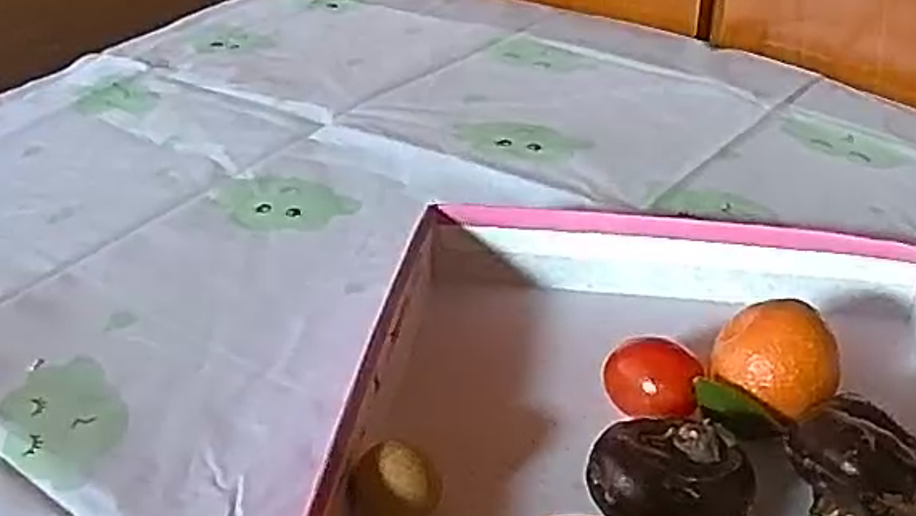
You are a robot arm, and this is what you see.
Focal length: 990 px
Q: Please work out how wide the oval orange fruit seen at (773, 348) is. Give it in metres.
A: 0.037
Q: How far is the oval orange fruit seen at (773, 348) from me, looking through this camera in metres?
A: 0.280
